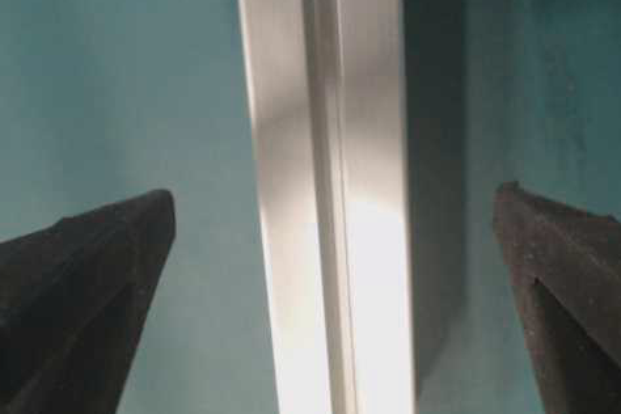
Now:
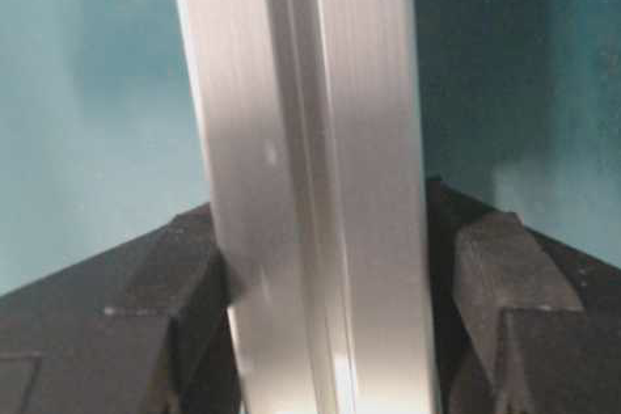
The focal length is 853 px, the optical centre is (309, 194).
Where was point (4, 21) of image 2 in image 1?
[80, 11]
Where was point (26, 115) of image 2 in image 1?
[93, 88]
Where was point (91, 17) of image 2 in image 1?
[150, 10]
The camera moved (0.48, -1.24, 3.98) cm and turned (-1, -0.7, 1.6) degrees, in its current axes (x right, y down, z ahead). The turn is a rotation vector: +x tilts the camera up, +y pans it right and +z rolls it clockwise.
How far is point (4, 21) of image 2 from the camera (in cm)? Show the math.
In image 1: (80, 11)
Lens distortion: small
With the camera's turn undone = (80, 11) rotated by (1, 0.7, -1.6) degrees = (85, 2)
Parallax in x = 85 - 4 = 81 px
Pixels from centre = 85 - 309 = -224 px
Depth = (focal length * move right - pixels from centre * move ahead) / parallax = (853 * 0.48 - (-224) * 3.98) / 81 = (409.44 - (-891.52)) / 81 = 1300.96 / 81 = 16.1 cm
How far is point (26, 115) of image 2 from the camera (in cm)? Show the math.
In image 1: (93, 88)
Lens distortion: small
With the camera's turn undone = (93, 88) rotated by (1, 0.7, -1.6) degrees = (101, 79)
Parallax in x = 101 - 26 = 75 px
Pixels from centre = 101 - 309 = -208 px
Depth = (focal length * move right - pixels from centre * move ahead) / parallax = (853 * 0.48 - (-208) * 3.98) / 75 = (409.44 - (-827.84)) / 75 = 1237.28 / 75 = 16.5 cm
